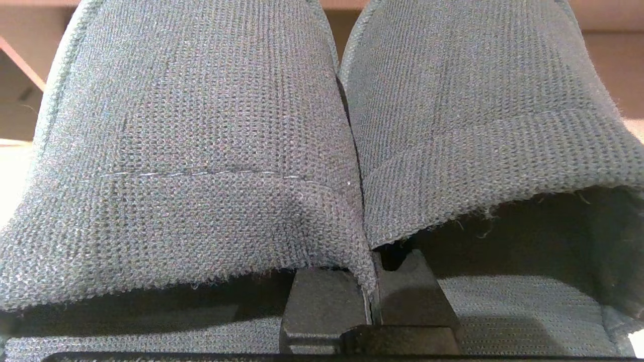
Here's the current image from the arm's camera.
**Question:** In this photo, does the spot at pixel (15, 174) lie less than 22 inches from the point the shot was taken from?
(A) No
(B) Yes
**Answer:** A

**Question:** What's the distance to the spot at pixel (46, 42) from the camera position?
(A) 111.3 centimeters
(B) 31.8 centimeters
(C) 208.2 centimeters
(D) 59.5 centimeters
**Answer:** D

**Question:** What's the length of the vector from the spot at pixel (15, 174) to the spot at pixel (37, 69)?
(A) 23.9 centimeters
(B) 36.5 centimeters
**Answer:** B

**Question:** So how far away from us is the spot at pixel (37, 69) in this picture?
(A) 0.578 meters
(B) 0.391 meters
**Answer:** A

